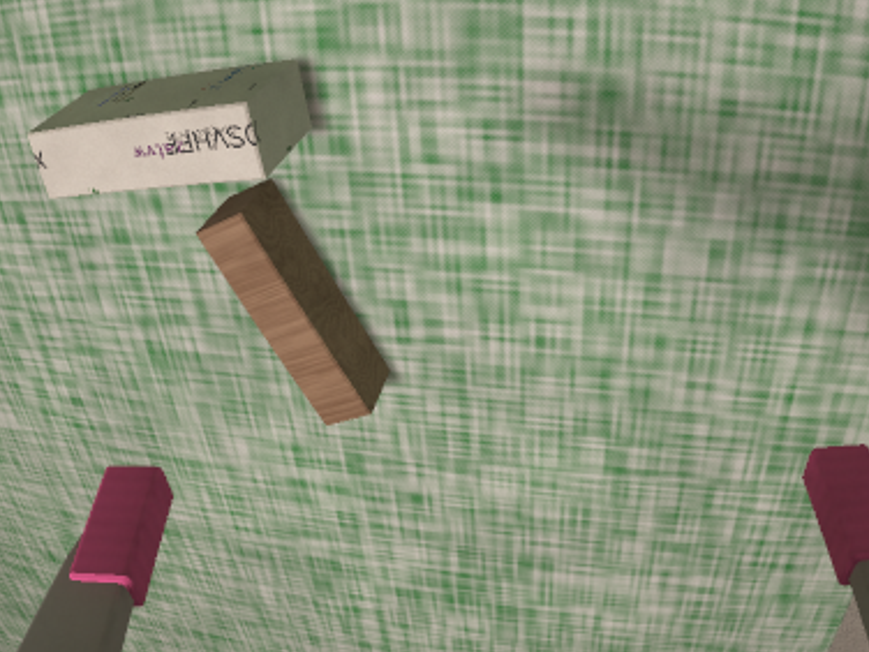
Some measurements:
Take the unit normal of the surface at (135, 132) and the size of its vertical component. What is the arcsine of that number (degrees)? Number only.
89
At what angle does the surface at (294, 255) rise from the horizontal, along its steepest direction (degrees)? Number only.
90
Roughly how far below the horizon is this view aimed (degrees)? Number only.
52
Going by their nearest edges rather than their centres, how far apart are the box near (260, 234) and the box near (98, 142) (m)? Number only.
0.017
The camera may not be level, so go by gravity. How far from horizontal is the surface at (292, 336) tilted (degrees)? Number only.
0
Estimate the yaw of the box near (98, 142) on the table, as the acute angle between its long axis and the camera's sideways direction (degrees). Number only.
10
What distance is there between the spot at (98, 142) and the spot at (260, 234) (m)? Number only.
0.062
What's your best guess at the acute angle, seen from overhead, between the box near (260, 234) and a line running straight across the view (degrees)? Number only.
62
